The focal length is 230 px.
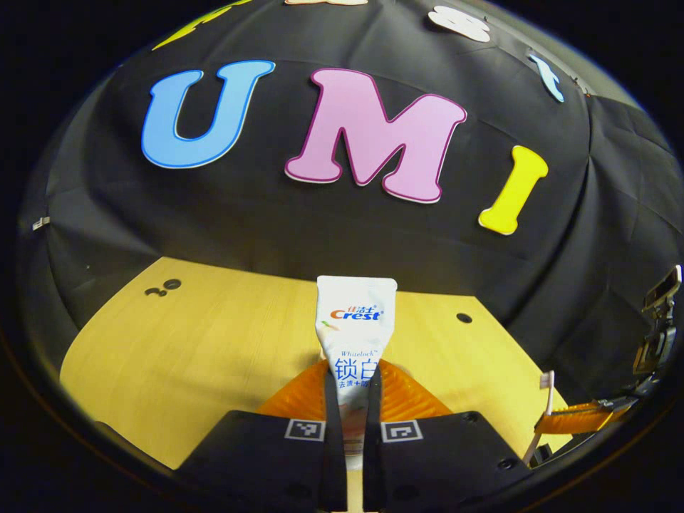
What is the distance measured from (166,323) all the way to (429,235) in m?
0.672

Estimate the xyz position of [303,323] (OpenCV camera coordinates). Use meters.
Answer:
(-0.087, 0.169, 0.488)

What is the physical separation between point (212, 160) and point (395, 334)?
61.4 cm

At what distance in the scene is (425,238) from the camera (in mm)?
551

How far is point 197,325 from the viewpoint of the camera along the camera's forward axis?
39.6 centimetres

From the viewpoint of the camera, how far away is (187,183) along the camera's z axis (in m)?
0.428

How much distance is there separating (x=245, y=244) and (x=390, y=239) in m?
0.371

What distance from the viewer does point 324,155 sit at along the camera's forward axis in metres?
0.419

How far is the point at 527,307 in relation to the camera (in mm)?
634

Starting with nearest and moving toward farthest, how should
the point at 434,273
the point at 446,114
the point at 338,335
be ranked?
the point at 338,335
the point at 446,114
the point at 434,273

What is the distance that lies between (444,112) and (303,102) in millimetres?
291

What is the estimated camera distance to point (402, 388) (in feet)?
0.317

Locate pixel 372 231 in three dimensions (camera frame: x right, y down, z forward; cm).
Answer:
(7.4, -6.7, 54.0)

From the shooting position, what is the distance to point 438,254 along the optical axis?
0.584 metres

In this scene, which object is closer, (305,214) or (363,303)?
(363,303)

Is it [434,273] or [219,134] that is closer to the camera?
[219,134]

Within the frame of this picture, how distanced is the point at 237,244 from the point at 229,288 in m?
0.131

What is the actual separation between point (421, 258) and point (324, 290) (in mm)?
509

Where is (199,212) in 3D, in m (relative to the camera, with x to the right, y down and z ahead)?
(-0.361, -0.127, 0.487)

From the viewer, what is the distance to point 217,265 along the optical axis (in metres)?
0.601

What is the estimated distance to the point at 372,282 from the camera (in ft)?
0.456

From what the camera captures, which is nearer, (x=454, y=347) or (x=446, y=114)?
(x=446, y=114)

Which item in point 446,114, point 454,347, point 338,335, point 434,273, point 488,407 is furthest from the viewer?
point 434,273
